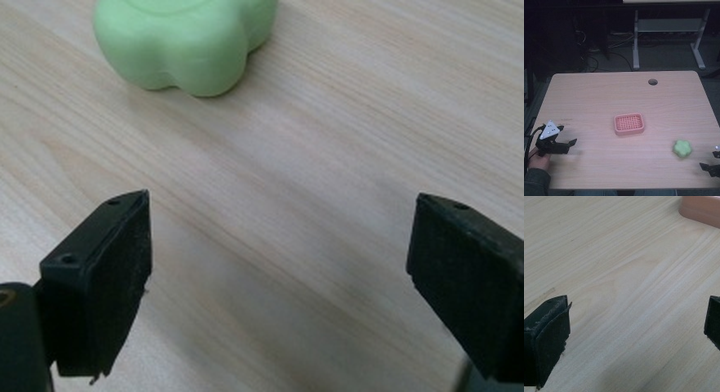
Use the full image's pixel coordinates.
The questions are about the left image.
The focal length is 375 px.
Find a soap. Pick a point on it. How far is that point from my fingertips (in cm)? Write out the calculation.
Where the fingertips would meet: pixel (272, 207), depth ≈ 11.2 cm
Soap: pixel (186, 31), depth ≈ 11.7 cm
Ahead = object depth − fingertip depth = 11.7 − 11.2 = 0.5 cm
Right of the fingertips ≈ -2.7 cm
Down from the fingertips ≈ -5.5 cm
Distance = √(ahead² + right² + down²) = √(0.5² + (-2.7)² + (-5.5)²) = 6.1 cm
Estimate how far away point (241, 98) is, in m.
0.148
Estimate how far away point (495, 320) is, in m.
0.067
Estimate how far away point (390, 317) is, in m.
0.123
